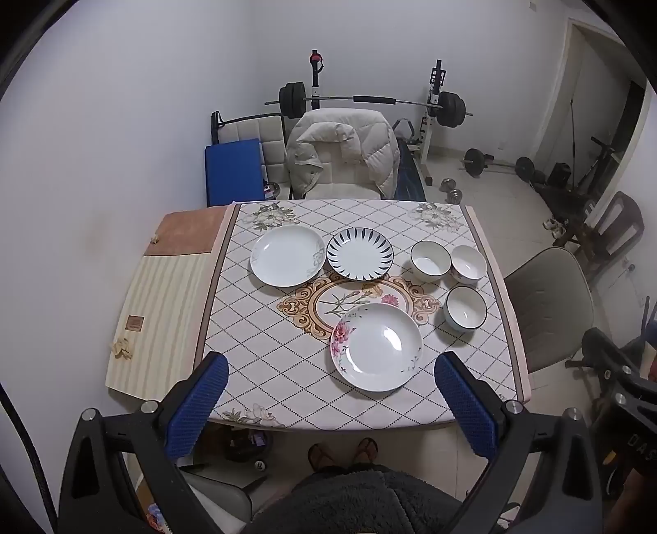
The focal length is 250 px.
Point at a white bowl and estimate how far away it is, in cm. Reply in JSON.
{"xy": [286, 256], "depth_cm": 70.0}
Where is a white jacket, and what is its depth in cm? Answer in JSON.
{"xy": [364, 134], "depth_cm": 109.8}
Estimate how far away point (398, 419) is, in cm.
46.1
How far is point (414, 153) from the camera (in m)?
2.151
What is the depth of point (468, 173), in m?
2.133
